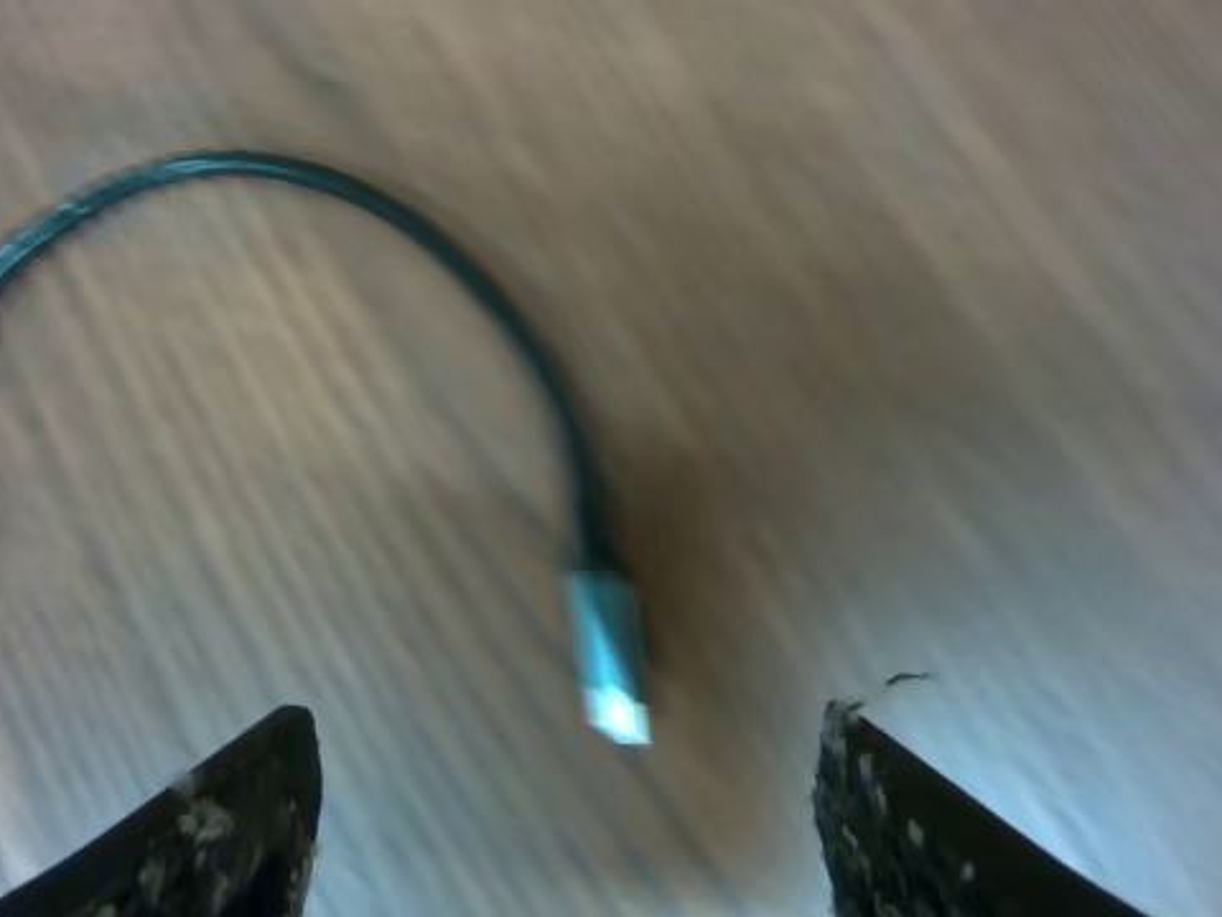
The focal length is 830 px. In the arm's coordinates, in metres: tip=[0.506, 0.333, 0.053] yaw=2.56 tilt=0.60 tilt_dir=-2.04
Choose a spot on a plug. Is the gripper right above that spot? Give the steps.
Plug: pixel (604, 607)
Where the gripper would land: (591, 694)
Gap right in the picture ≈ 0.002 m
Gap up in the picture ≈ 0.015 m
Picture right, in the arm's axes = (cos(yaw), sin(yaw)) = (cos(2.56), sin(2.56)) = (-0.836, 0.549)
Picture up, in the arm's axes = (-sin(yaw), cos(yaw)) = (-0.549, -0.836)
Move = gap right × picture right + gap up × picture up = 0.002 × (-0.836, 0.549) + 0.015 × (-0.549, -0.836) = (-0.010, -0.011) m
Goal = tip + move = (0.506, 0.333) + (-0.010, -0.011) = (0.496, 0.322) m
Length of the move = √((-0.010)² + (-0.011)²) = 0.015 m
Lined up (within 0.02 m)? 0.015 < 0.02, so yes
